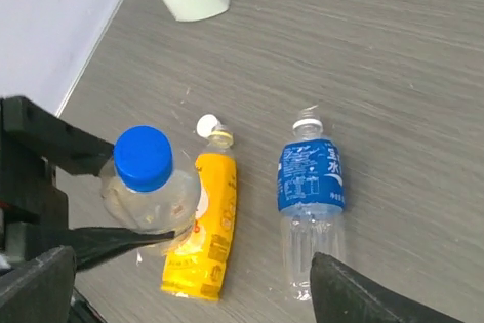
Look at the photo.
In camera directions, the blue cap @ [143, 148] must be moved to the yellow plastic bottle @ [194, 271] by 2.3 centimeters to the right, 9.9 centimeters down and 26.5 centimeters forward.
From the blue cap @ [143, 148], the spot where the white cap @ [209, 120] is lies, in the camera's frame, 4.2 centimeters to the right, 8.4 centimeters up and 35.5 centimeters forward.
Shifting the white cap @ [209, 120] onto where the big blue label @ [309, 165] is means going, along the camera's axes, 9.6 centimeters to the right, 7.2 centimeters down and 13.4 centimeters back.
